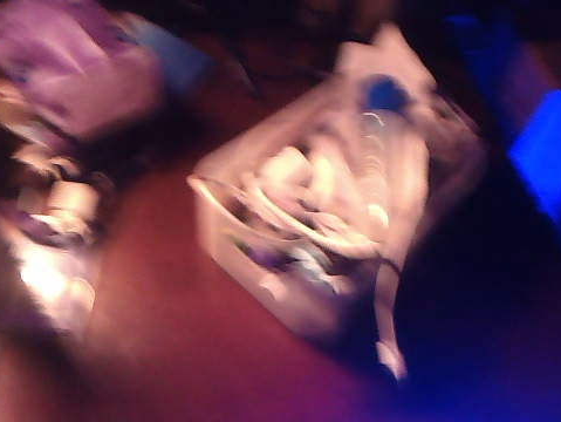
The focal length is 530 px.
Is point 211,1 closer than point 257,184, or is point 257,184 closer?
point 257,184

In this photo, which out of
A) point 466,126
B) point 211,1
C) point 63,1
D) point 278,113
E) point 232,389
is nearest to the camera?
point 232,389

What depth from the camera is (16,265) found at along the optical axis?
0.441 metres

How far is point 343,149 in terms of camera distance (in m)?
0.462

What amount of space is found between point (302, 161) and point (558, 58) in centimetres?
41.2

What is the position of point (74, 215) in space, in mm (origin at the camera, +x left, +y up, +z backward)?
(179, -4, -469)

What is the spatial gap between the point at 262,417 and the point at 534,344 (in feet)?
0.793

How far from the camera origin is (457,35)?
759mm

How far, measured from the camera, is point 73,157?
0.506 m

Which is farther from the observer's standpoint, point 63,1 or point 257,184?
point 63,1

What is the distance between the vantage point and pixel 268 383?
40.4 cm

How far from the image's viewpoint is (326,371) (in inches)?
16.35

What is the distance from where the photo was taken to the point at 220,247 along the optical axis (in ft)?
1.429

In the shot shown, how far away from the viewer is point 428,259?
1.609 ft

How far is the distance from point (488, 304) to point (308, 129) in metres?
0.224

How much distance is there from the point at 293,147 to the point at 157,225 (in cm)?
14.2

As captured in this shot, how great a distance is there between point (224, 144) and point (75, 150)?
0.463 ft

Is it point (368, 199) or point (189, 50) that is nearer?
point (368, 199)

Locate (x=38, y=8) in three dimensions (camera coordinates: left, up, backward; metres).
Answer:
(0.219, 0.182, -0.500)

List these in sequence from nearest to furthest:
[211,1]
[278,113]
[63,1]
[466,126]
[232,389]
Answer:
[232,389] → [466,126] → [63,1] → [278,113] → [211,1]

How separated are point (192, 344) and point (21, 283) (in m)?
0.146

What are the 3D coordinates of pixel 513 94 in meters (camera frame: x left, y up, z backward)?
(-0.305, 0.152, -0.698)

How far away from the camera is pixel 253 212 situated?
424 millimetres
